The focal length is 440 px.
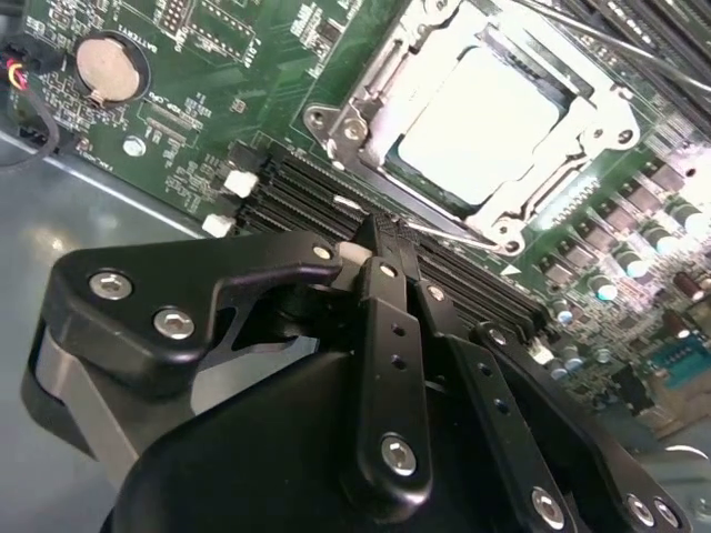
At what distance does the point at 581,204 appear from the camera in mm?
170

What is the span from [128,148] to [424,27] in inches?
4.44

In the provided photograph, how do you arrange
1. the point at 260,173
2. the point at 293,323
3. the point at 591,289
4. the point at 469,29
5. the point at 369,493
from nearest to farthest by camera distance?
the point at 369,493 < the point at 293,323 < the point at 469,29 < the point at 260,173 < the point at 591,289

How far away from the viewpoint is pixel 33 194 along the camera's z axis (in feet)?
0.48

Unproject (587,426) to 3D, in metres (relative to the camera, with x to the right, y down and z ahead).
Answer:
(0.050, 0.035, 0.094)

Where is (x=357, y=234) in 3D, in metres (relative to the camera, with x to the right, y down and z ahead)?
(0.001, -0.011, 0.157)

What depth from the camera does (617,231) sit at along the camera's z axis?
173mm

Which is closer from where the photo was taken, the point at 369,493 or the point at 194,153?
the point at 369,493

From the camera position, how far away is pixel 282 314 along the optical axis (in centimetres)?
10.7

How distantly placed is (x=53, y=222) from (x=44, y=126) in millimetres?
40

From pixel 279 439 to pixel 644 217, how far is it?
171 mm

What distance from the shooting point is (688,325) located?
0.20 meters

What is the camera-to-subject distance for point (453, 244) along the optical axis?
0.598 ft

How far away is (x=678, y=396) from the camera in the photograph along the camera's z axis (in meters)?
0.21

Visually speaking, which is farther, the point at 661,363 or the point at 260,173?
the point at 661,363

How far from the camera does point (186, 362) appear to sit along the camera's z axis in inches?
2.61

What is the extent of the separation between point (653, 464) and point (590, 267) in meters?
0.09

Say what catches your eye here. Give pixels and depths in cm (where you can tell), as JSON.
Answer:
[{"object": "cpu cover", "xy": [578, 117], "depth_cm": 14.5}, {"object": "thin wire locking lever", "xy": [470, 241]}, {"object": "coin battery", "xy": [109, 66], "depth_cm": 14.2}]
